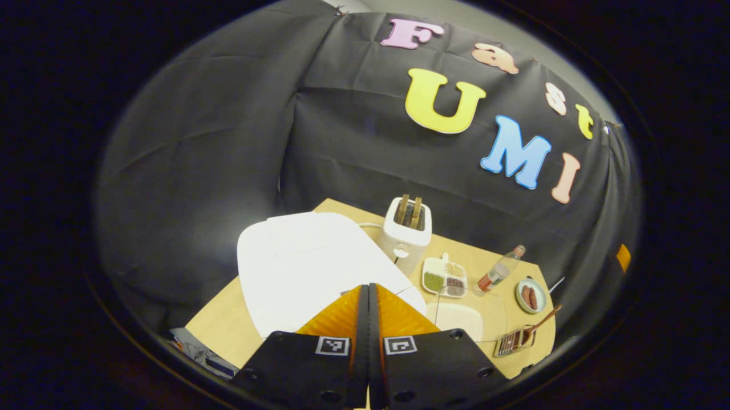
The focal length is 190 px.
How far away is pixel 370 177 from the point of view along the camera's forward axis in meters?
0.855

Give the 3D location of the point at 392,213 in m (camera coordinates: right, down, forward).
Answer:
(0.084, 0.018, 0.560)

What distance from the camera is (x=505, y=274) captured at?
390 mm

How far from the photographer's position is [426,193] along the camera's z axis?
82.5 centimetres

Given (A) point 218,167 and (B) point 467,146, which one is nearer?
(A) point 218,167

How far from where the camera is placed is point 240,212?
2.396 ft

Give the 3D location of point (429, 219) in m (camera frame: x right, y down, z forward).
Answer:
(0.206, 0.042, 0.566)

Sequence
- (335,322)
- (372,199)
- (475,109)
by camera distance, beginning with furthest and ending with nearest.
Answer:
(372,199) → (475,109) → (335,322)

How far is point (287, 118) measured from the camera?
0.728 m

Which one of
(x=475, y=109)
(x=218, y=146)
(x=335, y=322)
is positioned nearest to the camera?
(x=335, y=322)

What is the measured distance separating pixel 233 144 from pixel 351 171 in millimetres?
570

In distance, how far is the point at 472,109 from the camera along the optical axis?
0.585m

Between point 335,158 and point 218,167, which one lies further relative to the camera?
point 335,158

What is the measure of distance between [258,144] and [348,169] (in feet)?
1.499

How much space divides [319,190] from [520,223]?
1.139m

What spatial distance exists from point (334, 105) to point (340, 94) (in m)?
0.071

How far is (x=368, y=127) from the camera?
2.433 ft

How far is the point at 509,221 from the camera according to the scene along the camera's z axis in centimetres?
74.6

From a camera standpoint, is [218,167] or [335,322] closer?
[335,322]

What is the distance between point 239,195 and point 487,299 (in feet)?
3.650

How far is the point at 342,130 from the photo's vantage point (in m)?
0.772

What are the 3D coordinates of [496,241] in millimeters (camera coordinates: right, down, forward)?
(738, 215, 819)

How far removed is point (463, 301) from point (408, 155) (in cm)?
69.0
